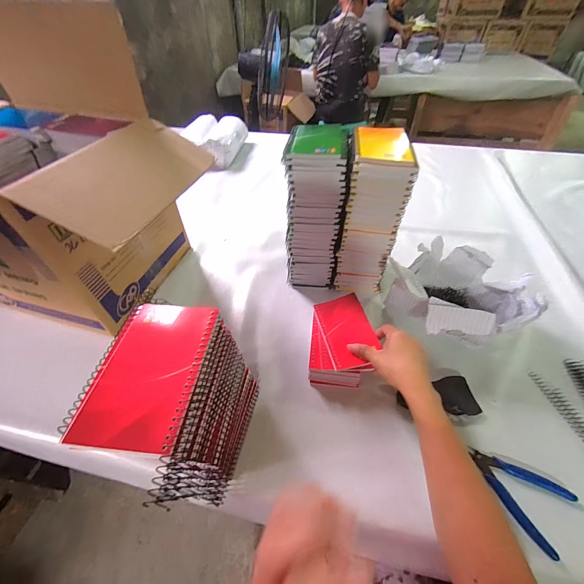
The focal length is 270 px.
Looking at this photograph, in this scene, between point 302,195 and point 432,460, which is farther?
point 302,195

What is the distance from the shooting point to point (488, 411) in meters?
0.420

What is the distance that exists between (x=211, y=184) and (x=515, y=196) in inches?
35.42

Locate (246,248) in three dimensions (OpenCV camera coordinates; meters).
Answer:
(-0.115, -0.108, 0.687)

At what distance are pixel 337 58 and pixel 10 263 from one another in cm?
188.7

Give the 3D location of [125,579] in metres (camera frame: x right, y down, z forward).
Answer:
(-0.523, 0.905, 0.861)

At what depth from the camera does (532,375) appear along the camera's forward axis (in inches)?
18.16

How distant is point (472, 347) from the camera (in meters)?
0.466

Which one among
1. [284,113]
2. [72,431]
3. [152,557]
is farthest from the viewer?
[284,113]

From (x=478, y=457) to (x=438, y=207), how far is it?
2.185 feet

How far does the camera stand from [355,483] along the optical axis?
0.369 meters

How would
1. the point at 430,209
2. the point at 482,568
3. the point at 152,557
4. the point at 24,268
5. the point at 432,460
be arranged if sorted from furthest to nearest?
the point at 152,557 → the point at 430,209 → the point at 24,268 → the point at 432,460 → the point at 482,568

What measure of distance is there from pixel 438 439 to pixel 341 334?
191mm

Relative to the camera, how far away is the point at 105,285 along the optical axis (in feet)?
1.524

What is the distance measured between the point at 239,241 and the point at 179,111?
5.158 feet

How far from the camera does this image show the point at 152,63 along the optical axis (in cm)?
146.2

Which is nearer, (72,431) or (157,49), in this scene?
(72,431)

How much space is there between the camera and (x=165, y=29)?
1.487 m

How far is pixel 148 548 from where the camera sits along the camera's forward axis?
91.9cm

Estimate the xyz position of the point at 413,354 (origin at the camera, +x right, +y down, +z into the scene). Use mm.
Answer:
(163, 84, 367)

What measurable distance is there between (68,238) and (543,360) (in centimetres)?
78.1

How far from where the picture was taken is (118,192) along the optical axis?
1.241 ft

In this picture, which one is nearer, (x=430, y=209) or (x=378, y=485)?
(x=378, y=485)
